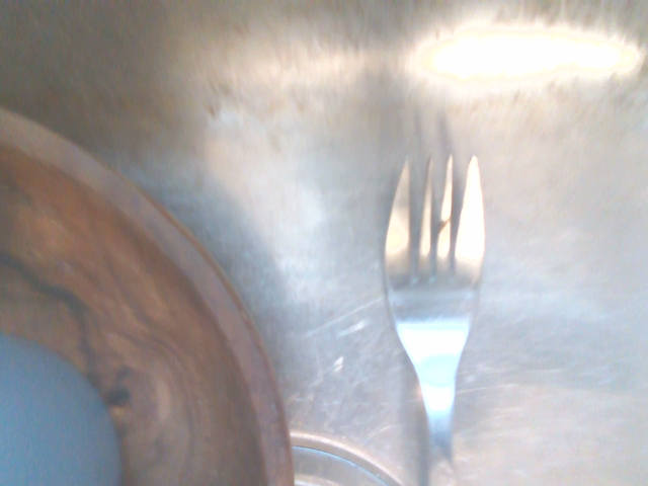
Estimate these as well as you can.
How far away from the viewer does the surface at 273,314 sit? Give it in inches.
7.5 inches
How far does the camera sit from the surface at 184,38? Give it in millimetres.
179 millimetres
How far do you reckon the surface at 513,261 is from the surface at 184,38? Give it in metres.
0.117 metres
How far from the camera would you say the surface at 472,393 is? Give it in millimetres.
192 millimetres
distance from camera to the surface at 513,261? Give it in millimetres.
186 millimetres
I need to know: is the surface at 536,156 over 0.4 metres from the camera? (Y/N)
N
